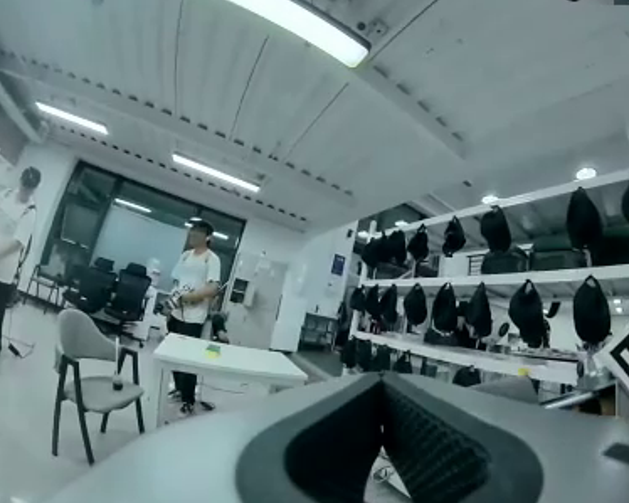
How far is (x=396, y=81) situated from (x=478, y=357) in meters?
2.012

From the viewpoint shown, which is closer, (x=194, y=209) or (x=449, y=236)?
(x=449, y=236)

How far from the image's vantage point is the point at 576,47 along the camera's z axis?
791 millimetres

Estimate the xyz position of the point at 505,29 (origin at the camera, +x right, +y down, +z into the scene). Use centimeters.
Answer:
(108.6, -141.4, 97.0)

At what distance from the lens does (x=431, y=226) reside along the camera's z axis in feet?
5.166

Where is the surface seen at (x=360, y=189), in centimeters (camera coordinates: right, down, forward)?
(64.3, -90.0, 354.3)

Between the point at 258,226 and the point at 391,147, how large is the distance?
2.966 meters

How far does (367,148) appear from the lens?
8.678ft

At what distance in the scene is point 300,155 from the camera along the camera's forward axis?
10.290 feet

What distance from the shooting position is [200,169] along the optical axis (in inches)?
129.66

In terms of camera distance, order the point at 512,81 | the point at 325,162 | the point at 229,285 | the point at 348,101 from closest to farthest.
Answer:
the point at 512,81 → the point at 348,101 → the point at 325,162 → the point at 229,285

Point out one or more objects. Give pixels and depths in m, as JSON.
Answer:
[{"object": "standing person", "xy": [192, 295], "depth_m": 2.150}, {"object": "white table", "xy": [231, 364], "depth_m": 1.319}]

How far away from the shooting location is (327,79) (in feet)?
6.264

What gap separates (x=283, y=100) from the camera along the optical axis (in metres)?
2.270

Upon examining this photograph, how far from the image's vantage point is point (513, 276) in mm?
954

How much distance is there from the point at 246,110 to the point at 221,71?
50.9cm

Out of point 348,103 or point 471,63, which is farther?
point 348,103

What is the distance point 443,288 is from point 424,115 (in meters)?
1.492
